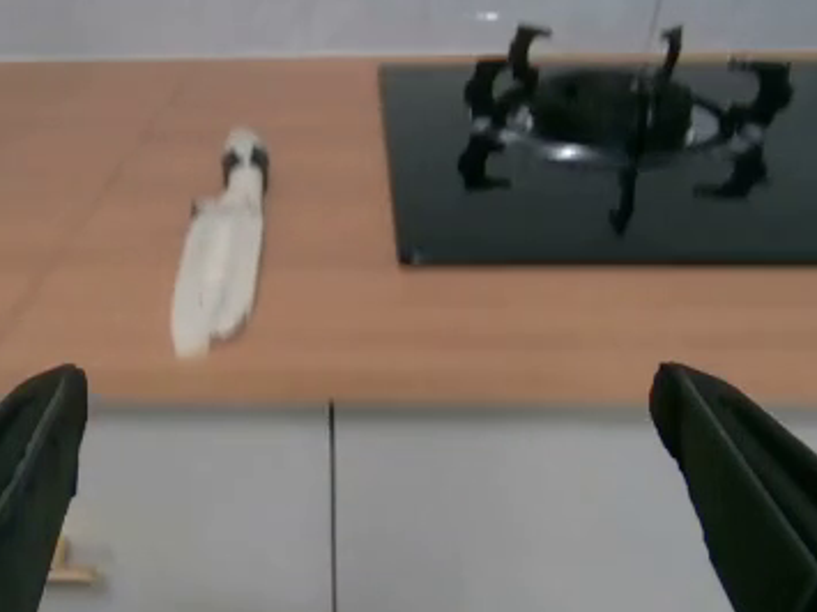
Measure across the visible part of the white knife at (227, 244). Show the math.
True span ≈ 4.4 cm
Endpoints: (186, 239), (262, 249)
Span in the image = √((262 − 186)² + (249 − 239)²) = 77 px
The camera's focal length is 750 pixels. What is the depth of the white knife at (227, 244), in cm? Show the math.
Depth = focal length × true span ÷ span in the image = 750 × 4.4 ÷ 77 = 42.9 cm
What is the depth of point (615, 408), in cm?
35.3
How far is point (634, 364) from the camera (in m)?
0.34
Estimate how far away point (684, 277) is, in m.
0.39
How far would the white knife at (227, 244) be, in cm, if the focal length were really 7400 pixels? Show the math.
Depth = focal length × true span ÷ span in the image = 7400 × 4.4 ÷ 77 = 422.9 cm
